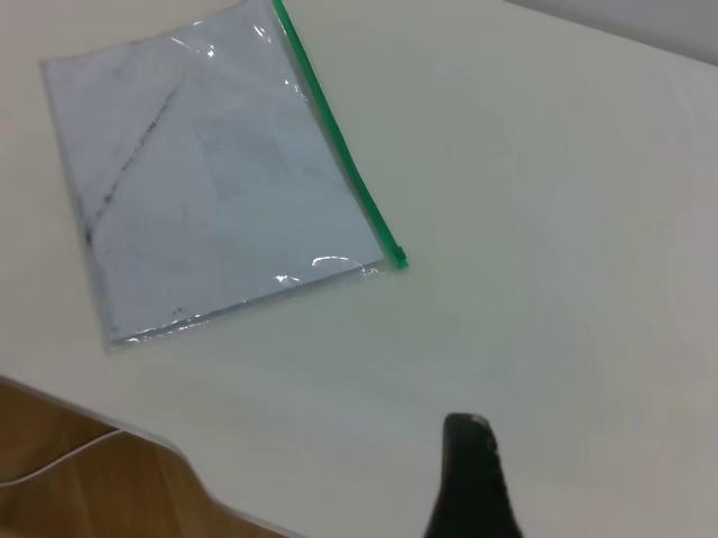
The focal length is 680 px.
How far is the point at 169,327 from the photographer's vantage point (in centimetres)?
50.8

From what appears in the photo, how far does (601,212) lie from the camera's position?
0.599 metres

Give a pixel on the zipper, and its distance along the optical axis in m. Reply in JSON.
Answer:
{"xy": [340, 146], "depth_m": 0.615}

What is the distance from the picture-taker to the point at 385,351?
20.11 inches

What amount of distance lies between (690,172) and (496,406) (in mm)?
312

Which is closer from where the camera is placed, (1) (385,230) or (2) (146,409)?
(2) (146,409)

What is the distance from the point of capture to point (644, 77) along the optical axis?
696 mm

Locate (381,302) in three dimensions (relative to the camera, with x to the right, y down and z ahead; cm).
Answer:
(2.3, 2.1, 53.3)

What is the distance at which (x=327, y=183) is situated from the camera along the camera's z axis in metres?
0.592

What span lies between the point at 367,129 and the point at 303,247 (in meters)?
0.145

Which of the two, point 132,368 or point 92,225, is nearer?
point 132,368

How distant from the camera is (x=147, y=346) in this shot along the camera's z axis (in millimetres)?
498

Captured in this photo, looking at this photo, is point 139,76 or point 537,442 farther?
point 139,76

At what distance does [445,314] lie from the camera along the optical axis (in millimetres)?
532

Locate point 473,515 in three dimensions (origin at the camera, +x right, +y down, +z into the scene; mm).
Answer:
(16, 32, 91)

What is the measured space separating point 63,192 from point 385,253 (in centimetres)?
26.9

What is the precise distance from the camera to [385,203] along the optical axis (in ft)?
1.921

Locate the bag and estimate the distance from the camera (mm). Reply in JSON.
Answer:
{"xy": [214, 191], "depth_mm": 578}

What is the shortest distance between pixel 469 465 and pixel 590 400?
1.422 ft
